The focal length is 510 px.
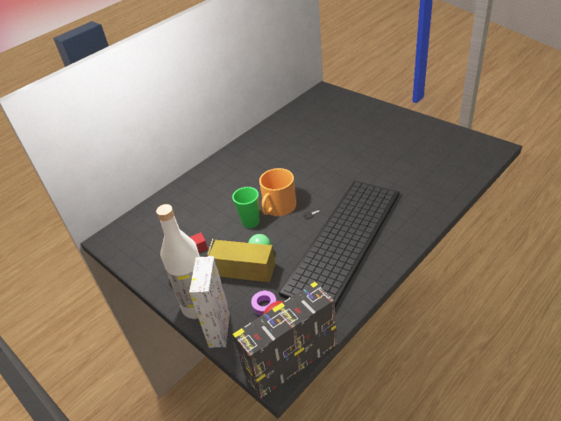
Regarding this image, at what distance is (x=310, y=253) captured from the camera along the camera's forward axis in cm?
124.3

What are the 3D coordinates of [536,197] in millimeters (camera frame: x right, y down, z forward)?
(1248, -62, 2544)

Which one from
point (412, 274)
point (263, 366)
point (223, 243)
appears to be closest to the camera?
point (263, 366)

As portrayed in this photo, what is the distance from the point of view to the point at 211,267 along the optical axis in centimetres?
100.7

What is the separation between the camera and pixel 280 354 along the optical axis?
95.3cm

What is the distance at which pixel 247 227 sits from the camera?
4.446ft

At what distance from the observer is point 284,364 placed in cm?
98.1

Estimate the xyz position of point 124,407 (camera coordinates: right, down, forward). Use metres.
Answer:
(-0.595, 0.753, 1.937)

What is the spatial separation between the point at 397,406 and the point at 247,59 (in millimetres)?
1302

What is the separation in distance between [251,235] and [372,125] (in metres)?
0.589

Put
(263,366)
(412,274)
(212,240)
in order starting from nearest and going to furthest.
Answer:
(263,366), (212,240), (412,274)

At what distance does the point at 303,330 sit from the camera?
37.68 inches

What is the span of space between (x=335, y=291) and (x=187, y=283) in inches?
12.98

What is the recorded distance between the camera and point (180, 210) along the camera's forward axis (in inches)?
56.58

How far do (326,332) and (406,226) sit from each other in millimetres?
415

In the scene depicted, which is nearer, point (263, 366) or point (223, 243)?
point (263, 366)

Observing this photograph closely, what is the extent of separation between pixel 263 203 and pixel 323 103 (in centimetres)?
60.8

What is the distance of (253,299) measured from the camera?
1.154 m

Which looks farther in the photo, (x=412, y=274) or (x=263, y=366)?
(x=412, y=274)

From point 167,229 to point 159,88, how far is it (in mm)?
537

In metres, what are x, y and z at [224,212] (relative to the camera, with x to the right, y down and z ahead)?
(-0.154, 0.006, 1.411)

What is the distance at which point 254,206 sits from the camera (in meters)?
1.305
